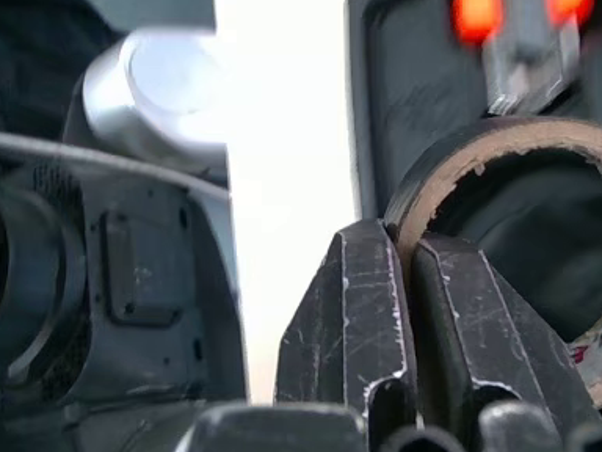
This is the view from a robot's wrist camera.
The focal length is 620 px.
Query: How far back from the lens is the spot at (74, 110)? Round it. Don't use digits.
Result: thirty-nine centimetres
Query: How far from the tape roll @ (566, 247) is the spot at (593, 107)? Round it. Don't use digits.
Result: three centimetres
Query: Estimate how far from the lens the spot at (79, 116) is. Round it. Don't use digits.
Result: thirty-nine centimetres
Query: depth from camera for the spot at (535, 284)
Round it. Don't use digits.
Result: eleven centimetres
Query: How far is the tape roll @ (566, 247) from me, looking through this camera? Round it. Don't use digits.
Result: eleven centimetres
